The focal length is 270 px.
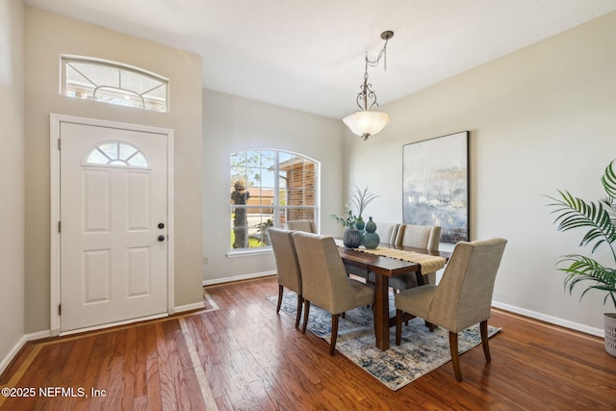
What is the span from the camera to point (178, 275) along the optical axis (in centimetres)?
304

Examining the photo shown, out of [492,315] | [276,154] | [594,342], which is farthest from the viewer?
[276,154]

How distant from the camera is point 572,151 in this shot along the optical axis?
2664mm

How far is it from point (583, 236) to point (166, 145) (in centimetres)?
436

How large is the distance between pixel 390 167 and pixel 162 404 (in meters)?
4.16

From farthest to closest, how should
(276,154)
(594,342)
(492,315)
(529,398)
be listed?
(276,154) > (492,315) > (594,342) > (529,398)

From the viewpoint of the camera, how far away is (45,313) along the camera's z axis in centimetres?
244

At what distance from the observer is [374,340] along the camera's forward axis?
241cm

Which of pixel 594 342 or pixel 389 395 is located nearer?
pixel 389 395

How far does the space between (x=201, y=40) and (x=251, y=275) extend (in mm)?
3346

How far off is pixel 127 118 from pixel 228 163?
5.32 ft

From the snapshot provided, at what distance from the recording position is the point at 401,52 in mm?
3062

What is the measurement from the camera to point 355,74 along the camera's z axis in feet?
11.8

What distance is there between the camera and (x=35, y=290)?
2400 mm

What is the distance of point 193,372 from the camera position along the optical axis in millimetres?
1960

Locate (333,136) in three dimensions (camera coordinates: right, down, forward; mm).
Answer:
(523, -1420, 5465)

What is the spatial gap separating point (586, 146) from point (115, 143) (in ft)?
15.3

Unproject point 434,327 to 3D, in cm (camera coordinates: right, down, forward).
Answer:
(124, 119, 260)

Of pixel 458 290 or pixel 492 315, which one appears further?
pixel 492 315

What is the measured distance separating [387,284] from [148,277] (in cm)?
247

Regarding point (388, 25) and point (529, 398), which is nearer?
point (529, 398)

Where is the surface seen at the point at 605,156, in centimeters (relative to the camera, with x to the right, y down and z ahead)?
(276, -46, 247)

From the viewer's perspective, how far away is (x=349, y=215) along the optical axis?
117 inches
